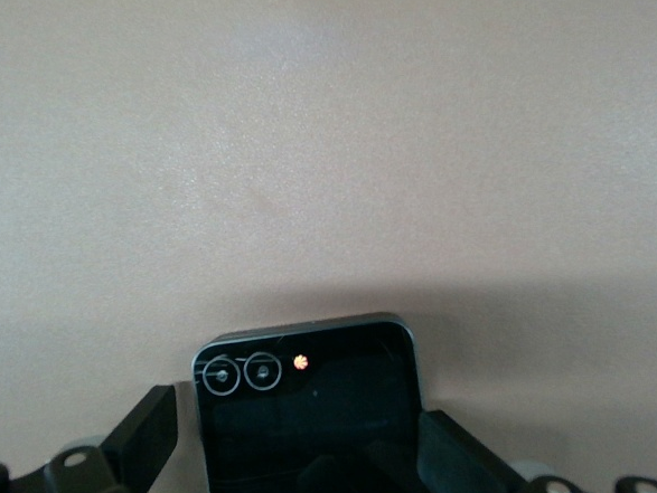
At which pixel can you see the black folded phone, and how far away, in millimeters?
[310,414], 144 millimeters

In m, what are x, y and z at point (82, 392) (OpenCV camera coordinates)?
(-0.089, 0.053, 0.157)

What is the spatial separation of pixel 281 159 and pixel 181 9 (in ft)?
0.219

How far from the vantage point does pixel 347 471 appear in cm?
14.3

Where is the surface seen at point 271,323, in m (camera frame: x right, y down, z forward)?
(-0.020, 0.027, 0.153)

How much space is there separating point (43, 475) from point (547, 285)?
15.6 cm

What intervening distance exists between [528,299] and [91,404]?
160mm

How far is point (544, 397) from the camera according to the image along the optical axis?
148 millimetres

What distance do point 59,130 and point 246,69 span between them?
72 millimetres

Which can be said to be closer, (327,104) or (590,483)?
(590,483)

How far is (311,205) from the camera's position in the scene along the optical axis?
153 millimetres

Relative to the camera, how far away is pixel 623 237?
14.7 cm

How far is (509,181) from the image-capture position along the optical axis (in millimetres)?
149

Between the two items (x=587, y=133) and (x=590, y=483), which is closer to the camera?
(x=590, y=483)

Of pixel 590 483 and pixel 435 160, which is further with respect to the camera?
pixel 435 160

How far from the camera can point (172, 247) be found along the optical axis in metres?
0.155

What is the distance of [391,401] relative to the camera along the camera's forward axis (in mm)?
143

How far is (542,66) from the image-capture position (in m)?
0.149
